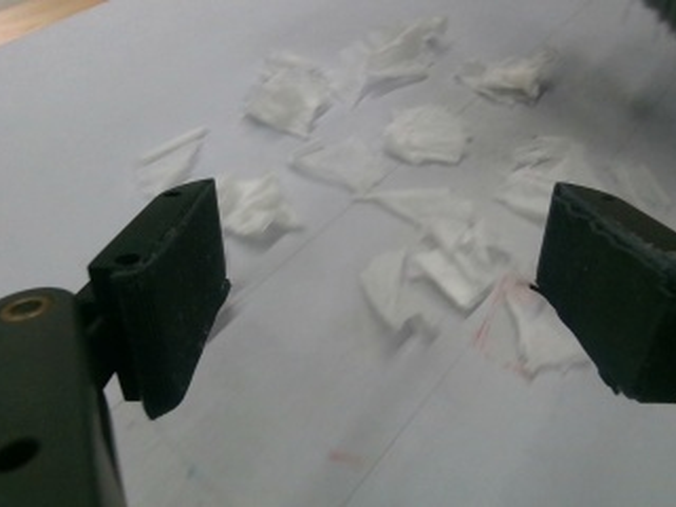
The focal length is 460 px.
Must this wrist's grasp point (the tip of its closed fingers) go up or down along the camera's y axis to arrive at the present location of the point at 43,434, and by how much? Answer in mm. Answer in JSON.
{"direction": "down", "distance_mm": 25}

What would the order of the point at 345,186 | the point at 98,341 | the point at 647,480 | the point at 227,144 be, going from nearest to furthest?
the point at 98,341 → the point at 647,480 → the point at 345,186 → the point at 227,144

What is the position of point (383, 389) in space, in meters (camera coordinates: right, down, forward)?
(0.019, 0.056, 0.188)

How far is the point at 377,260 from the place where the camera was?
0.223m

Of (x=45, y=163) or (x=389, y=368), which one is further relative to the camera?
(x=45, y=163)

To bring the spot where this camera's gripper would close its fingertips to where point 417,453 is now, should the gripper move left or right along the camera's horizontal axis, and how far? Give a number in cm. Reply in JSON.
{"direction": "right", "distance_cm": 2.1}

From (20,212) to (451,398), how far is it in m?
0.239

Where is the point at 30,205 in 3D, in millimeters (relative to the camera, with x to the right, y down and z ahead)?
(-165, -26, 251)

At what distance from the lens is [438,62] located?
12.71 inches

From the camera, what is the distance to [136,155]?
0.272 metres

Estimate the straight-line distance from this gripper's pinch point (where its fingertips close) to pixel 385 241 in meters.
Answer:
0.126

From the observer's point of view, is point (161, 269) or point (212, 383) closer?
point (161, 269)

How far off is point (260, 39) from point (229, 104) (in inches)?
3.14

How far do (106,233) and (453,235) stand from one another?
0.581ft

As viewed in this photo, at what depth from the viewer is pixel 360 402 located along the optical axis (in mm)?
185

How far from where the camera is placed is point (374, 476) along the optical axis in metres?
0.169

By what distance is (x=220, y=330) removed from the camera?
206 mm

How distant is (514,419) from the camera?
0.179 m

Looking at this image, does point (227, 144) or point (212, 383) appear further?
point (227, 144)

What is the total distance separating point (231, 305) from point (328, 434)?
74 millimetres

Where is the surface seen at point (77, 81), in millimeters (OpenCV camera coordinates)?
(-177, -117, 316)

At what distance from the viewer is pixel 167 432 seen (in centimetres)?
18.1

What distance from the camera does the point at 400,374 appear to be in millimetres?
191

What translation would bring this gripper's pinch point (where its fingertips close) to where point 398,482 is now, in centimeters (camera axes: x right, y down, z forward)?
(1.3, 8.9, 6.0)

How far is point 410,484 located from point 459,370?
5.0cm

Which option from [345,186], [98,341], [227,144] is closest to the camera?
[98,341]

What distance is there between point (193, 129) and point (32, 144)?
0.095 m
